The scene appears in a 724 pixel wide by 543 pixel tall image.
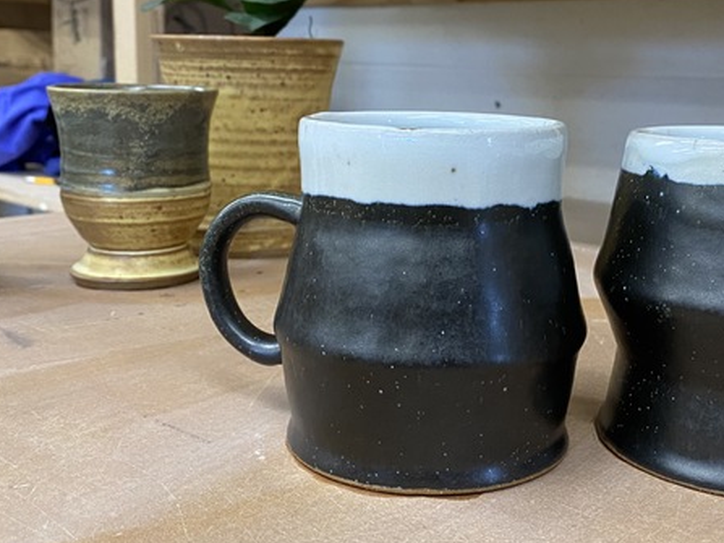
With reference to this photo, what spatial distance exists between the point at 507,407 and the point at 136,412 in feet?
0.60

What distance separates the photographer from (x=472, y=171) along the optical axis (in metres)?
0.35

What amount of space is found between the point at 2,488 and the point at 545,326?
0.70ft

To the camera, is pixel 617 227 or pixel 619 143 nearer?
pixel 617 227

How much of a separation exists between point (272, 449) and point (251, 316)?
0.20m

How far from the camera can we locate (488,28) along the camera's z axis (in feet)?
4.71

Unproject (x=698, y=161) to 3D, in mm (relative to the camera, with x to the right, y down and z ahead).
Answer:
(124, -40, 348)

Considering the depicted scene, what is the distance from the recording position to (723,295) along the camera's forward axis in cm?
34

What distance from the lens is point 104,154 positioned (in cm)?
64

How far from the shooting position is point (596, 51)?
4.33 feet

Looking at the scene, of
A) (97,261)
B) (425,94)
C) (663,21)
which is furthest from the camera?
(425,94)

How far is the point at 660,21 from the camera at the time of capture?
1242 millimetres

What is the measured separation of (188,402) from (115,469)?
0.25ft

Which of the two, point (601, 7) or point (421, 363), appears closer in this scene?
point (421, 363)

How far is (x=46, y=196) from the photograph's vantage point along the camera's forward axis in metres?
1.18

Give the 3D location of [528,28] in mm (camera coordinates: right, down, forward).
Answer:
(243, -354, 1386)

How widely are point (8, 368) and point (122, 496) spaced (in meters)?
0.17

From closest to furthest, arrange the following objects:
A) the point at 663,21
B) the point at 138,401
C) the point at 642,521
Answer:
the point at 642,521 < the point at 138,401 < the point at 663,21

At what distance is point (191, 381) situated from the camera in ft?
1.62

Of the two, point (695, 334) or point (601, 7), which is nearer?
point (695, 334)

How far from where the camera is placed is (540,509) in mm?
353

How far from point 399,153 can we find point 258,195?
89mm

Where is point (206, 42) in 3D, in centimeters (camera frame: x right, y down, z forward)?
(-12, -17, 73)
